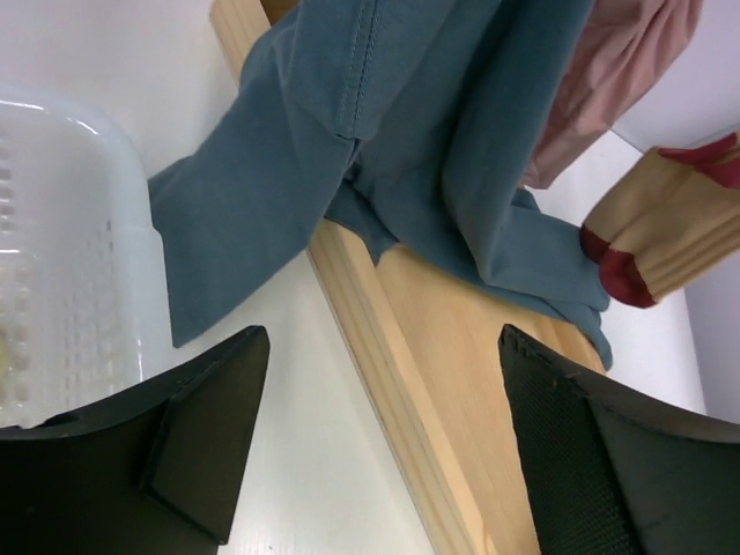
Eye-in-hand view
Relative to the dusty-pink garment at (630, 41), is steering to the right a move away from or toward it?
Toward.
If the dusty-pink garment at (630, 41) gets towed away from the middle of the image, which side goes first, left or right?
Right.
